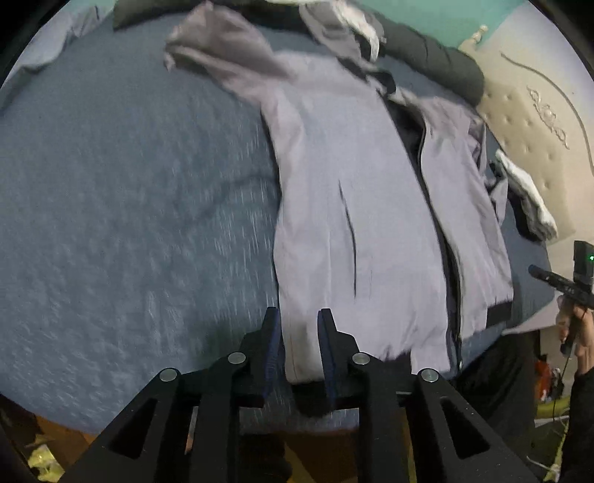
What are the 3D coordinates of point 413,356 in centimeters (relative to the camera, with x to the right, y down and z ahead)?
(13.1, 11.6, 21.9)

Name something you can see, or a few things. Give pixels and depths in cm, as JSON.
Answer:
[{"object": "lilac jacket", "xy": [356, 208], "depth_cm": 24.9}, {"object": "blue bedspread", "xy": [130, 223], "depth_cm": 17.1}]

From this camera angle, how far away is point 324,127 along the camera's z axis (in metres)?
0.283

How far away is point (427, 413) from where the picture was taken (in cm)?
4.8

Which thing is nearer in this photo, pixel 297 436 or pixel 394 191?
pixel 297 436

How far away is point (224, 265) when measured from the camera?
0.630 feet

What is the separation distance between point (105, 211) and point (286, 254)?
7.29 inches

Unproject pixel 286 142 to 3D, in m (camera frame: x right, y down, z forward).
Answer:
(-0.012, -0.131, 0.252)

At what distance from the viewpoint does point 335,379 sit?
71mm

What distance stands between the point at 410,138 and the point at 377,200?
22.3 centimetres

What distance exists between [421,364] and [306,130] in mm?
324

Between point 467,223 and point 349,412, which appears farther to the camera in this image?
point 467,223

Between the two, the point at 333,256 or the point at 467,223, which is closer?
the point at 333,256

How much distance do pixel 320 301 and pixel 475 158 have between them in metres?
0.590

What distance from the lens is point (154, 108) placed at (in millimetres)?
224

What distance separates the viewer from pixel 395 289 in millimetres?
223

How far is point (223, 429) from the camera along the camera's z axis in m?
0.046

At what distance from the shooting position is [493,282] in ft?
0.953
